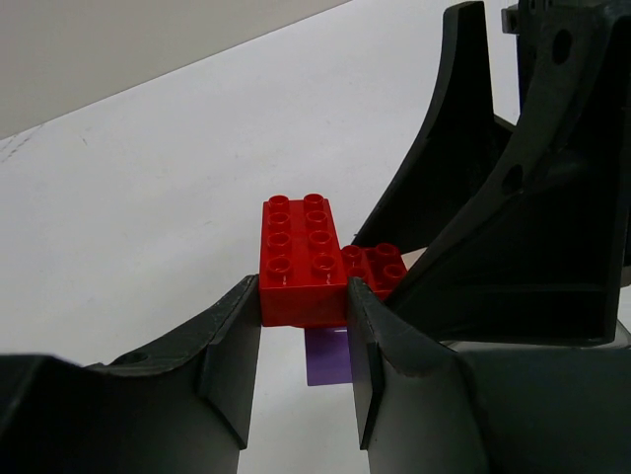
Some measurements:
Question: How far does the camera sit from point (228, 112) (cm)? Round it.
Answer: 52cm from the camera.

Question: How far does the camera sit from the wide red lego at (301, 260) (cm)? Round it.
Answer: 15cm from the camera.

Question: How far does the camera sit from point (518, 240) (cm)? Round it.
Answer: 12cm from the camera.

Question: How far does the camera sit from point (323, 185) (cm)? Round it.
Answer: 46cm from the camera.

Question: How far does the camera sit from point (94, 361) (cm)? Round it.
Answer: 39cm from the camera.

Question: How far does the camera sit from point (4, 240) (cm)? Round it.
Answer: 45cm from the camera.

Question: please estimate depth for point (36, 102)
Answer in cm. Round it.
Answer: Roughly 51cm.

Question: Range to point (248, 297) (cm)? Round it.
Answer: Its depth is about 12cm.

